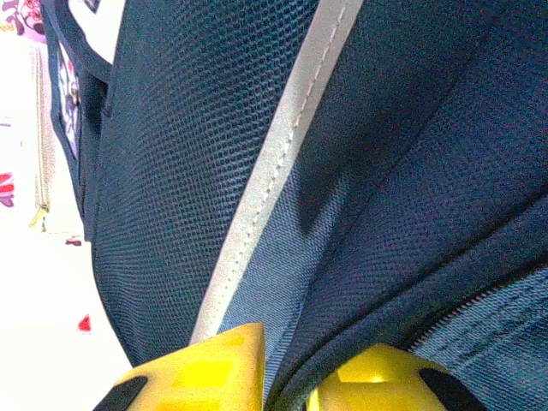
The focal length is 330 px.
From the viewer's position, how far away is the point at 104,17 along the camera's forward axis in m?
0.141

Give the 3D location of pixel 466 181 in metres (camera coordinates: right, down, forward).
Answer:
(0.037, -0.005, 0.064)

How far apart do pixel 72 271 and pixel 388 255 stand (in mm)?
743

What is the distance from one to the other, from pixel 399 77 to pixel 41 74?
46.6cm

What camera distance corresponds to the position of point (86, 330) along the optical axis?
25.49 inches

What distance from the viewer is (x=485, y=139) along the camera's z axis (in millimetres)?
65

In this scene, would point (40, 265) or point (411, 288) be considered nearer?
point (411, 288)

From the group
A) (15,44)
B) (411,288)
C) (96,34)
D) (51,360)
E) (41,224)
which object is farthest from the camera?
(51,360)

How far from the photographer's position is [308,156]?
0.281ft

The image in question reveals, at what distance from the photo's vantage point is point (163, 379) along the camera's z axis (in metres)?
0.063

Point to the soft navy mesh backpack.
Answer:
(172, 171)

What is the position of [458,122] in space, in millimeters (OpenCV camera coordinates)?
(39, -18, 71)

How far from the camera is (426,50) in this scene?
0.250 ft

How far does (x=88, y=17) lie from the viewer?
6.04 inches

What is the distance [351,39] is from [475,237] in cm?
5.2

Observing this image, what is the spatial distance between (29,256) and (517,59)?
77.1cm

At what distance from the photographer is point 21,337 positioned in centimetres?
58.3

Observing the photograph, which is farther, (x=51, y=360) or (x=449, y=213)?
(x=51, y=360)
